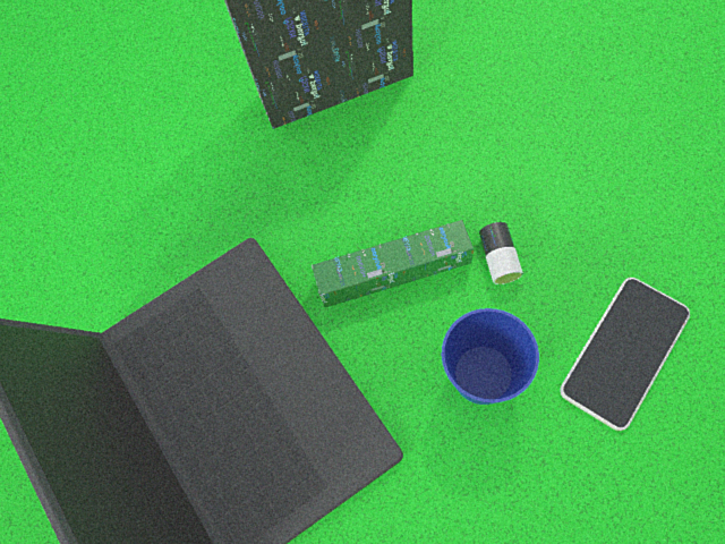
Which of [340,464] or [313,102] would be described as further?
[313,102]

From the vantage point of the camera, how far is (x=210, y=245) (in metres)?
0.834

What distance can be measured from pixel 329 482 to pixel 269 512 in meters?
0.066

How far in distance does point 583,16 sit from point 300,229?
457 millimetres

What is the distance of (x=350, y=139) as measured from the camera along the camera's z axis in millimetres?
870

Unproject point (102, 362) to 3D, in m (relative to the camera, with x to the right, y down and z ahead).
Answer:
(-0.276, 0.096, 0.755)

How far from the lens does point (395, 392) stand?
0.754 metres

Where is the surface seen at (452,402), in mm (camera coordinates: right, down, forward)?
(95, 137, 746)

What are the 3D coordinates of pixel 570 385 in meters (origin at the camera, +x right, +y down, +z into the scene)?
(0.215, 0.118, 0.734)

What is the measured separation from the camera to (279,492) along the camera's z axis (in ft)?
2.346

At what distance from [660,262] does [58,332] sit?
646 millimetres

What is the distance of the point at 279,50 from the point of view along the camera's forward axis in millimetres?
762

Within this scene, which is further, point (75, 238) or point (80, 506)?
point (75, 238)

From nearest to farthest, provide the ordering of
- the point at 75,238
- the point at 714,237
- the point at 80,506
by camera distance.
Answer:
the point at 80,506 → the point at 714,237 → the point at 75,238

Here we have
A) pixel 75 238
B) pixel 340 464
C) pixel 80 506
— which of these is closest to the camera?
pixel 80 506

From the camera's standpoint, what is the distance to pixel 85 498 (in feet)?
1.940

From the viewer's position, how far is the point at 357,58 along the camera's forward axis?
2.700ft

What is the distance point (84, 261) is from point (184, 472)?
0.284 meters

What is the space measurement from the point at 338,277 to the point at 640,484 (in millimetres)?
369

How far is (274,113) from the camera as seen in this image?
33.73 inches

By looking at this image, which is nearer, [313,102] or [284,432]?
[284,432]

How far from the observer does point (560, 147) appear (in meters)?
0.843

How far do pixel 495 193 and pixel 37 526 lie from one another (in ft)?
2.013
